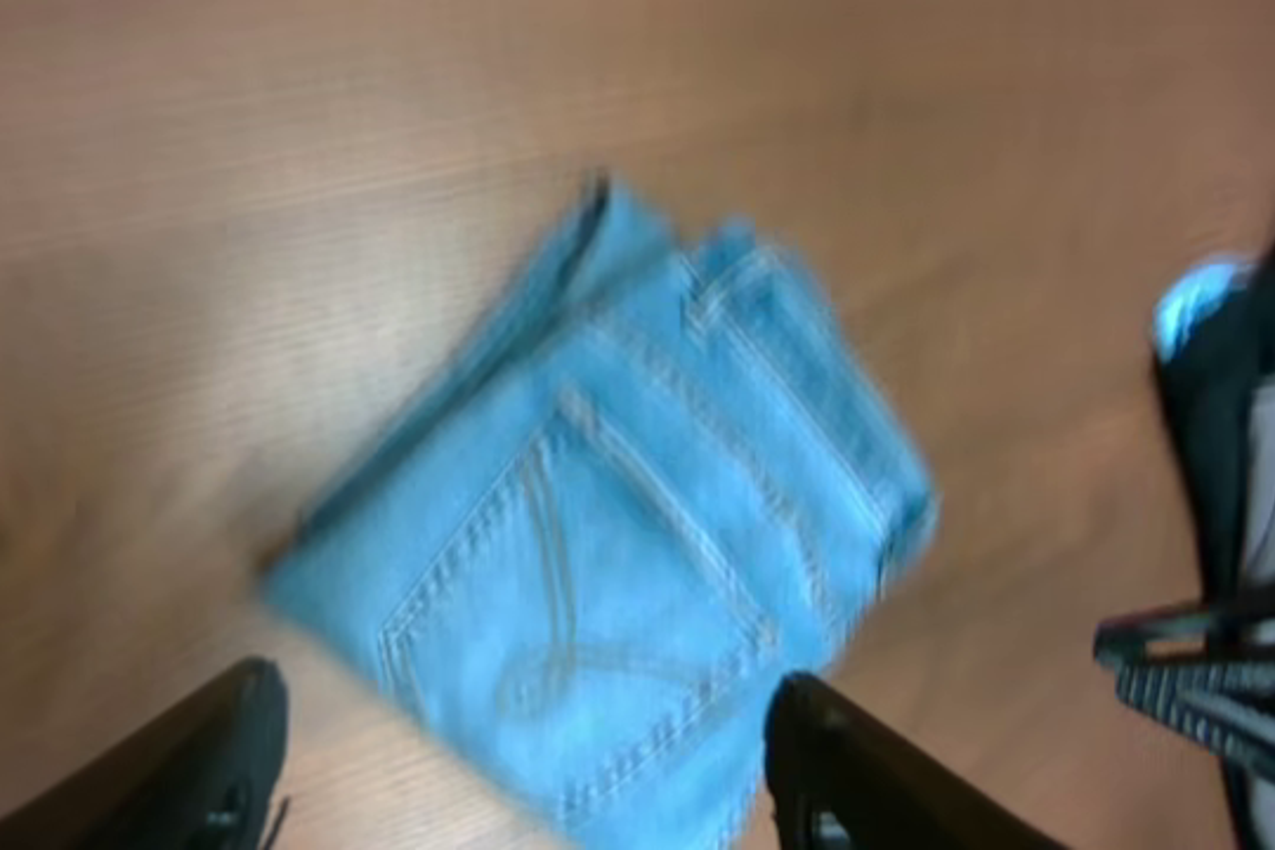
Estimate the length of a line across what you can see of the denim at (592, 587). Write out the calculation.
Real span ~ 24.3 cm
Edges: (459, 755), (823, 300)
Span in pixels = sqrt((823 - 459)**2 + (755 - 300)**2) = 583 px
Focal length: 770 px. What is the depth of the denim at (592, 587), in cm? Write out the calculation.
Distance from the camera = focal length * real span / span in pixels = 770 * 24.3 / 583 = 32.1 cm
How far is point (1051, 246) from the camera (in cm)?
46.6
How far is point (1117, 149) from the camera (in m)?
0.487
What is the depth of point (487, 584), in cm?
29.0
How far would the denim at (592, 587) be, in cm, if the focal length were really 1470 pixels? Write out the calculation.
Distance from the camera = focal length * real span / span in pixels = 1470 * 24.3 / 583 = 61.3 cm
